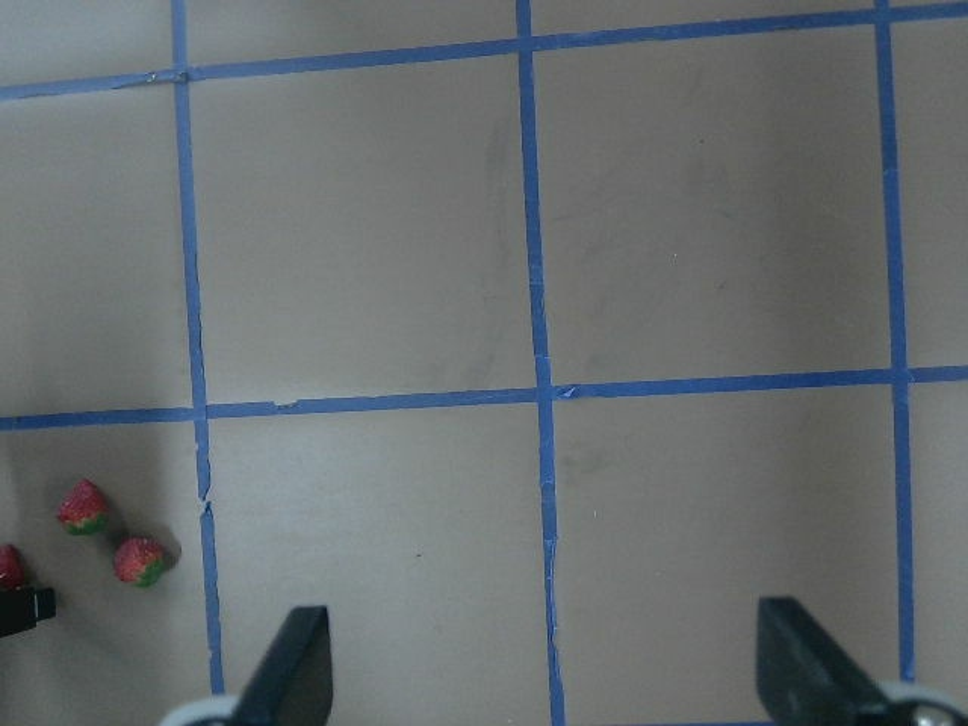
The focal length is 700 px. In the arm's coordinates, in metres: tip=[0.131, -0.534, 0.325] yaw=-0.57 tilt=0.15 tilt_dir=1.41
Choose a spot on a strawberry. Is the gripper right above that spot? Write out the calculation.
Strawberry: pixel (82, 513)
Spot straight below the gripper: (537, 463)
Gap right in the image ≈ -0.309 m
Gap up in the image ≈ -0.027 m
Image right, in the arm's axes = (cos(yaw), sin(yaw)) = (cos(-0.57), sin(-0.57)) = (0.842, -0.540)
Image up, in the arm's axes = (-sin(yaw), cos(yaw)) = (0.540, 0.842)
Move = gap right * image right + gap up * image up = -0.309 * (0.842, -0.540) + (-0.027) * (0.540, 0.842) = (-0.275, 0.144) m
New position = tip + move = (0.131, -0.534) + (-0.275, 0.144) = (-0.144, -0.390) m
Distance to move = sqrt((-0.275)^2 + 0.144^2) = 0.310 m
Lined up (within 0.02 m)? 0.310 >= 0.02, so no
